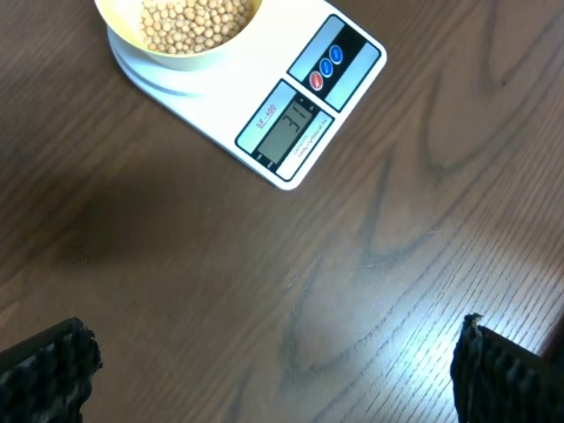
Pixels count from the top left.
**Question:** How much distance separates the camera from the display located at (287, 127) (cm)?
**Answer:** Close to 31.1cm.

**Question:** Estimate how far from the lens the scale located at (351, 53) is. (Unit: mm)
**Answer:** It's roughly 322mm from the lens.

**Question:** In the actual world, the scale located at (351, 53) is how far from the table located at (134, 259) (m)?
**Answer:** Approximately 0.249m.

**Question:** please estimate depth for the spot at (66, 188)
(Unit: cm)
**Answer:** The depth is 31.5cm.

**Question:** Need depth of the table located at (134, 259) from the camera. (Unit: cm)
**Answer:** Depth: 31.1cm.

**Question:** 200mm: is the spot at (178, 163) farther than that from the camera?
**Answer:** Yes

